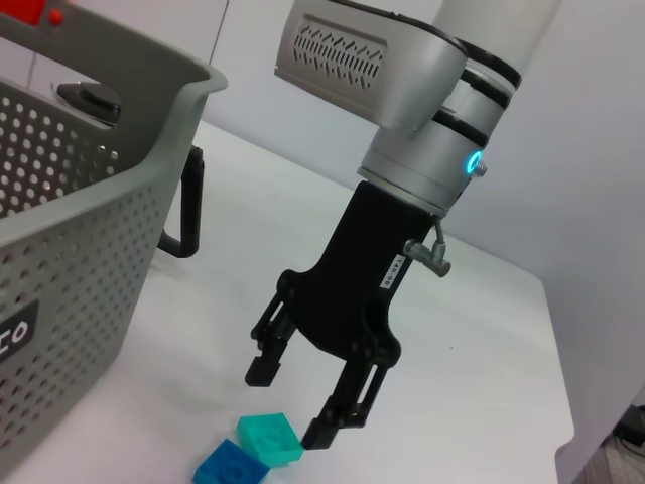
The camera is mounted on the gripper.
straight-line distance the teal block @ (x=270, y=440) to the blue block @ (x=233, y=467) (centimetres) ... 4
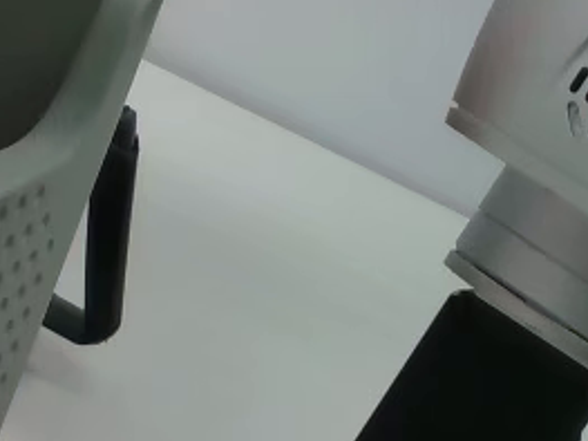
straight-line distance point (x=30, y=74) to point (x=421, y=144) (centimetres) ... 58
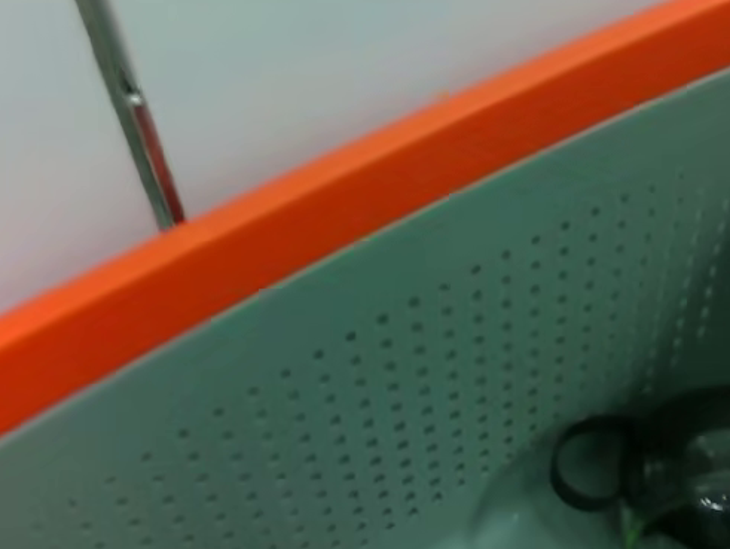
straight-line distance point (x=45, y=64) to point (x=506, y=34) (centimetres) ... 11
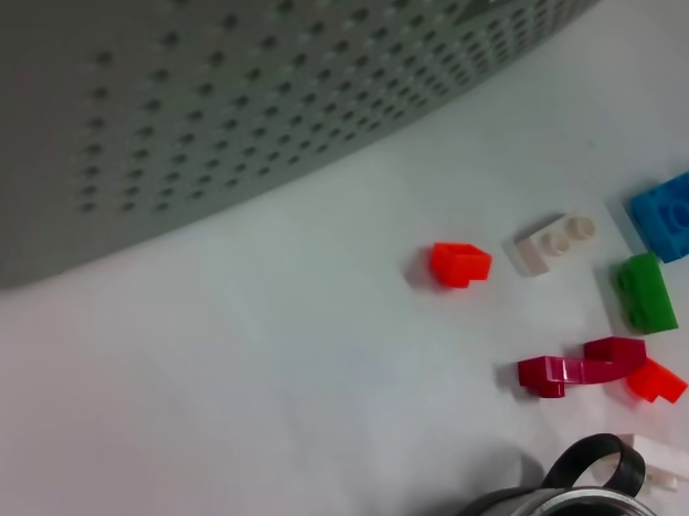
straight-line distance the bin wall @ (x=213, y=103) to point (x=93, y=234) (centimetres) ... 6
